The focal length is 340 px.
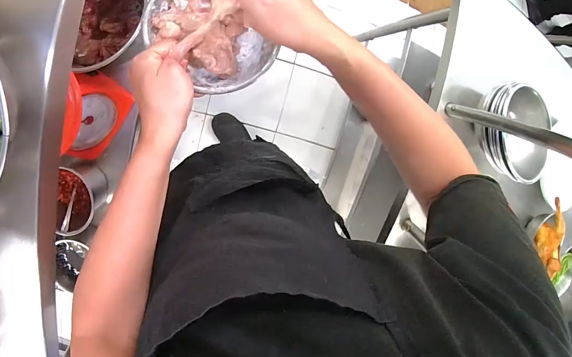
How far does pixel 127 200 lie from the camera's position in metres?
0.32

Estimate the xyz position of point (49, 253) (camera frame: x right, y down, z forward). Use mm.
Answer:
(-235, 71, 270)

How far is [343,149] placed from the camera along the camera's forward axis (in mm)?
1290

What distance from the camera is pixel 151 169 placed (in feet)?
1.07

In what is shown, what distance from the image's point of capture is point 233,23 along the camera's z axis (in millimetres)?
390

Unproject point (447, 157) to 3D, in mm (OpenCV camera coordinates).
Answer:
(175, -27, 332)

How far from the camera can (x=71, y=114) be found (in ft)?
1.22

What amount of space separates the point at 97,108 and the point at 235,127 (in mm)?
933

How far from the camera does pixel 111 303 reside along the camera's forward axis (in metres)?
0.28

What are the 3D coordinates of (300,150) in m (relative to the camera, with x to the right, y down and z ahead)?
(0.064, -0.118, 1.449)

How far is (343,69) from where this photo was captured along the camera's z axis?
324mm

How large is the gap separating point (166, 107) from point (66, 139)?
17.5 cm

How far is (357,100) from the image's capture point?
353mm

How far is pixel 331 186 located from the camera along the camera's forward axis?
1.34m
